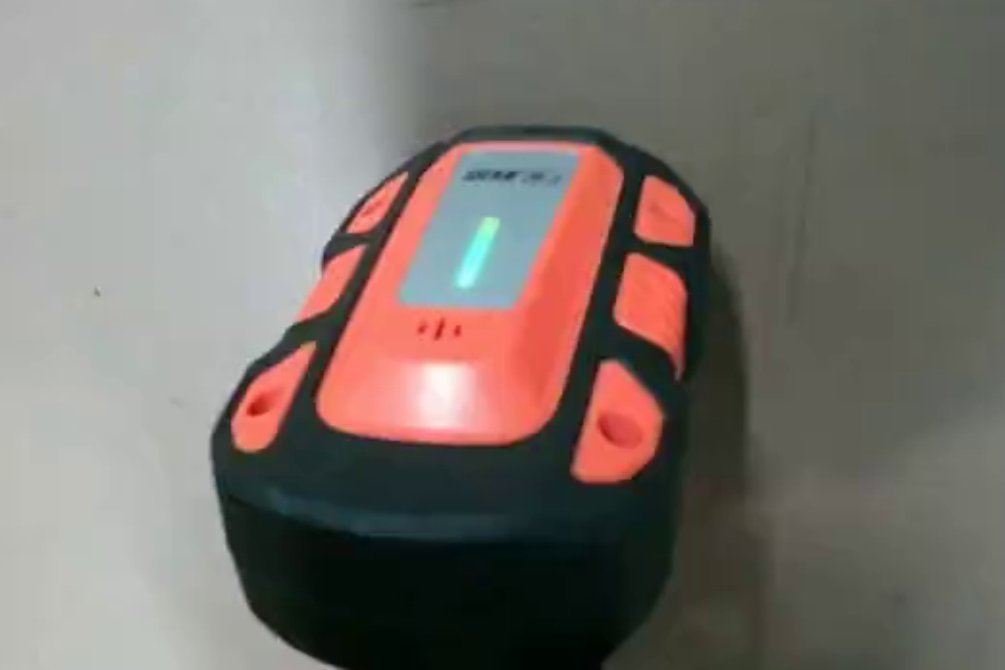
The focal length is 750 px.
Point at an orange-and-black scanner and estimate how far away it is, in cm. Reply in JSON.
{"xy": [449, 453], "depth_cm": 9.0}
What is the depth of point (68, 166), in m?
0.187
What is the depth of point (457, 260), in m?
0.110
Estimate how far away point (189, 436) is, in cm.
22.2
